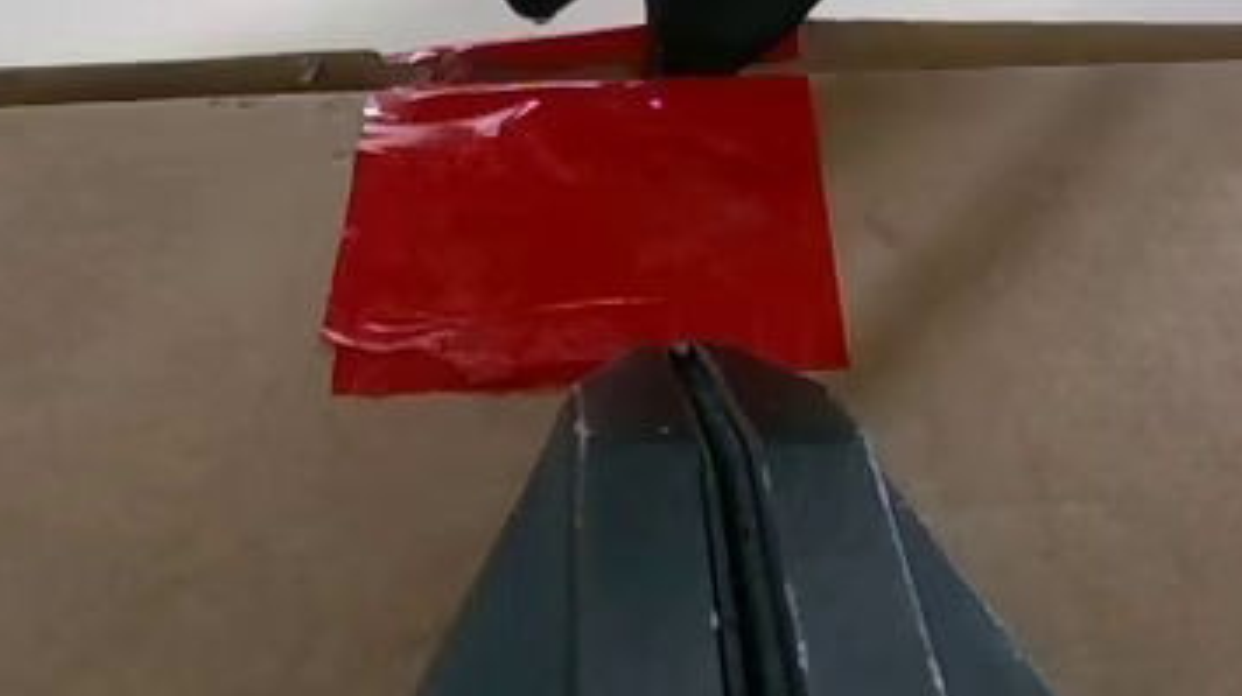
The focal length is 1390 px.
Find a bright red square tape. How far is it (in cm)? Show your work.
Position in the image: (540, 232)
Edge pixels: (341, 243), (827, 226)
Size in pixels = √((827 − 341)² + (243 − 226)²) = 486 px
Real size ≈ 4.3 cm
Distance from the camera = focal length × real size ÷ size in pixels = 1390 × 4.3 ÷ 486 = 12.3 cm
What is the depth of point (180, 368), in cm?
11.7
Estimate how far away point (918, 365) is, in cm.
11.0
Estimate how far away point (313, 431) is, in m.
0.11
